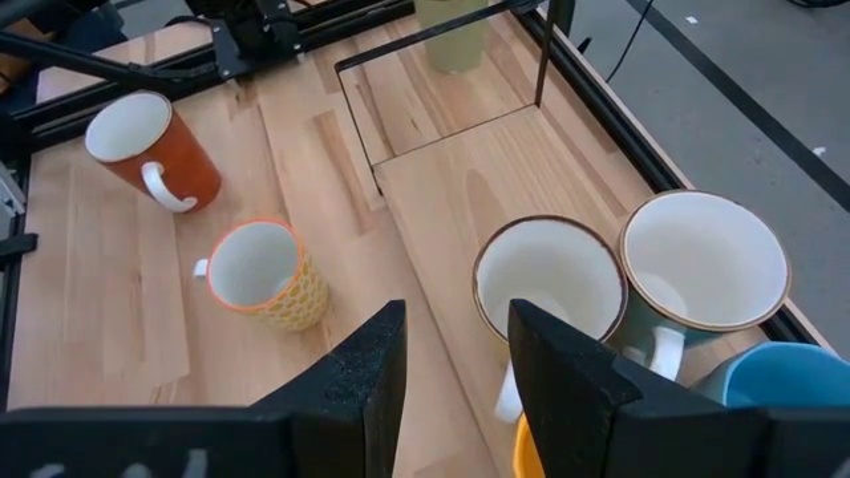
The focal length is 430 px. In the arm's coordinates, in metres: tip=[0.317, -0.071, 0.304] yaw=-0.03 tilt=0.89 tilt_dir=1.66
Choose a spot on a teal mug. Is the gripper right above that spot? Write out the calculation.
Teal mug: at (704, 259)
Spot straight below the gripper: (483, 434)
Offset right in the picture ≈ 0.144 m
Offset up in the picture ≈ 0.084 m
Picture right, in the arm's axes = (cos(yaw), sin(yaw)) = (cos(-0.03), sin(-0.03)) = (1.000, -0.030)
Picture up, in the arm's axes = (-sin(yaw), cos(yaw)) = (0.030, 1.000)
Move = offset right * picture right + offset up * picture up = 0.144 * (1.000, -0.030) + 0.084 * (0.030, 1.000) = (0.147, 0.080) m
New position = tip + move = (0.317, -0.071) + (0.147, 0.080) = (0.464, 0.009) m
Length of the move = sqrt(0.147^2 + 0.080^2) = 0.167 m
Lined up (within 0.02 m)? 0.167 >= 0.02, so no
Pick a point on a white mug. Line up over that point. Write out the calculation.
White mug: at (547, 264)
Spot straight below the gripper: (483, 434)
Offset right in the picture ≈ 0.049 m
Offset up in the picture ≈ 0.089 m
Picture right, in the arm's axes = (cos(yaw), sin(yaw)) = (cos(-0.03), sin(-0.03)) = (1.000, -0.030)
Picture up, in the arm's axes = (-sin(yaw), cos(yaw)) = (0.030, 1.000)
Move = offset right * picture right + offset up * picture up = 0.049 * (1.000, -0.030) + 0.089 * (0.030, 1.000) = (0.052, 0.088) m
New position = tip + move = (0.317, -0.071) + (0.052, 0.088) = (0.369, 0.017) m
Length of the move = sqrt(0.052^2 + 0.088^2) = 0.102 m
Lined up before moving (within 0.02 m)? 0.102 >= 0.02, so no
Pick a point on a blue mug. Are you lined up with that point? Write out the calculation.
Blue mug: at (786, 373)
Spot straight below the gripper: (483, 434)
Offset right in the picture ≈ 0.197 m
Offset up in the picture ≈ 0.027 m
Picture right, in the arm's axes = (cos(yaw), sin(yaw)) = (cos(-0.03), sin(-0.03)) = (1.000, -0.030)
Picture up, in the arm's axes = (-sin(yaw), cos(yaw)) = (0.030, 1.000)
Move = offset right * picture right + offset up * picture up = 0.197 * (1.000, -0.030) + 0.027 * (0.030, 1.000) = (0.198, 0.021) m
New position = tip + move = (0.317, -0.071) + (0.198, 0.021) = (0.515, -0.050) m
Length of the move = sqrt(0.198^2 + 0.021^2) = 0.199 m
Lined up (within 0.02 m)? 0.199 >= 0.02, so no
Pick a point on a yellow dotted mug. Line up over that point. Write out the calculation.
Yellow dotted mug: at (267, 283)
Spot straight below the gripper: (483, 434)
Offset right in the picture ≈ -0.203 m
Offset up in the picture ≈ 0.139 m
Picture right, in the arm's axes = (cos(yaw), sin(yaw)) = (cos(-0.03), sin(-0.03)) = (1.000, -0.030)
Picture up, in the arm's axes = (-sin(yaw), cos(yaw)) = (0.030, 1.000)
Move = offset right * picture right + offset up * picture up = -0.203 * (1.000, -0.030) + 0.139 * (0.030, 1.000) = (-0.199, 0.145) m
New position = tip + move = (0.317, -0.071) + (-0.199, 0.145) = (0.118, 0.074) m
Length of the move = sqrt((-0.199)^2 + 0.145^2) = 0.246 m
Lined up before moving (within 0.02 m)? 0.246 >= 0.02, so no
